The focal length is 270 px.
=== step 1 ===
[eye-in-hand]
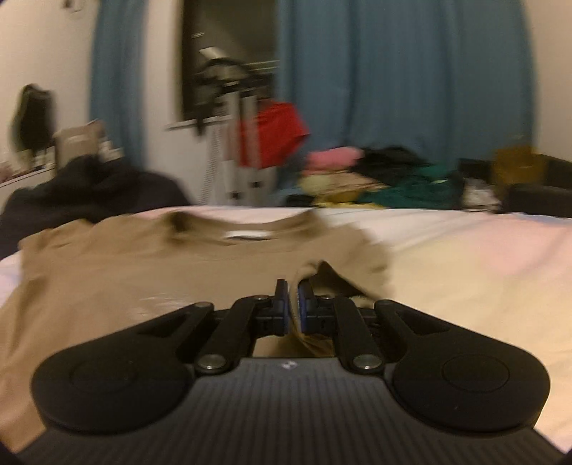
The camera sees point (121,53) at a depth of 1.32m.
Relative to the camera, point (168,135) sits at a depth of 1.56m.
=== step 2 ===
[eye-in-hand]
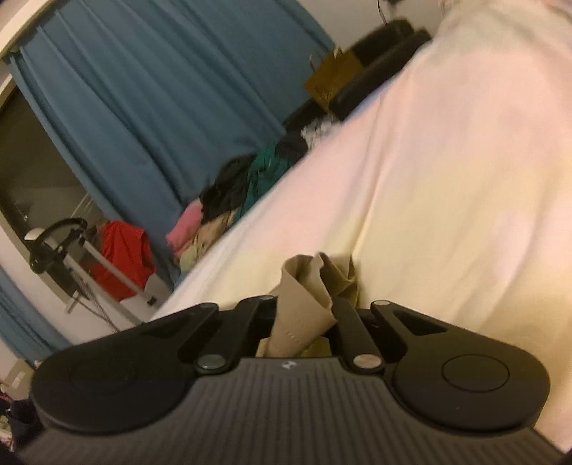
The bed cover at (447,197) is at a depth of 0.14m.
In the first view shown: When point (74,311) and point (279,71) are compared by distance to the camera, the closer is point (74,311).
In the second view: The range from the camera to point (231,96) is 1.27m.
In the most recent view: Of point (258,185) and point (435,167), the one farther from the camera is point (258,185).
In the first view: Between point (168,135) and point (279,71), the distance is 0.86m.
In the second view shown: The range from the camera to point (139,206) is 1.15m.
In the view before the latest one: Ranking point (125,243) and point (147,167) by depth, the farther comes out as point (147,167).
